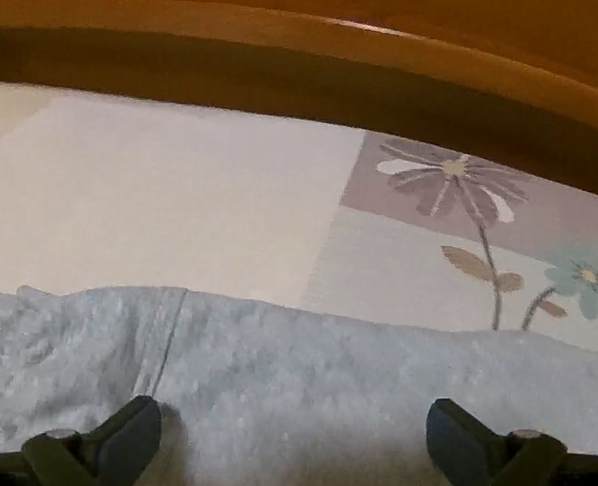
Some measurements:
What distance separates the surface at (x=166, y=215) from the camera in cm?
27.3 cm
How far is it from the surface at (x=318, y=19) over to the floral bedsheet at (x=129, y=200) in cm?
15.5 cm
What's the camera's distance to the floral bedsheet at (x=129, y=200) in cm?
28.0 cm
